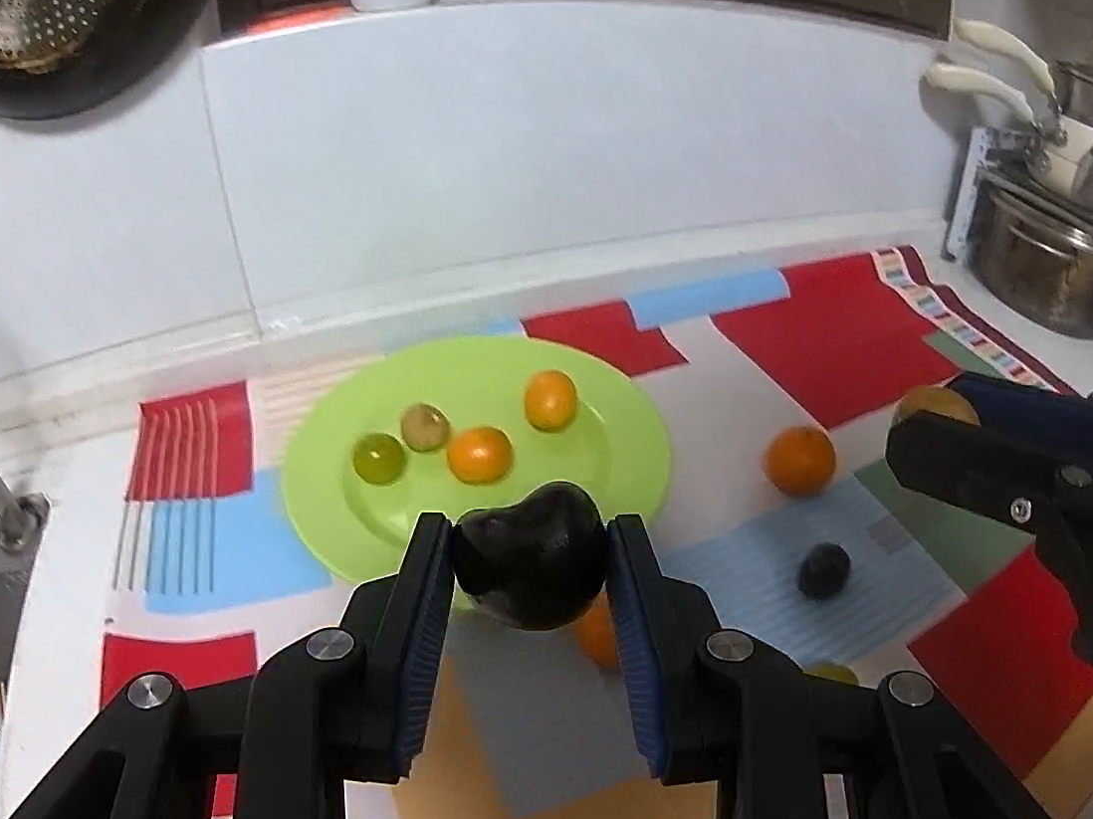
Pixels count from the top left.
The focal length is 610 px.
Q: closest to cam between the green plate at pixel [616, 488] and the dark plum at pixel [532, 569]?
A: Pretty sure it's the dark plum.
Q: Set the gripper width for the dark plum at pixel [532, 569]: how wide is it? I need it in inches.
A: Probably around 1.2 inches.
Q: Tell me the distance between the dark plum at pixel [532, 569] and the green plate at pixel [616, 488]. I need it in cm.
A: Around 22.1 centimetres.
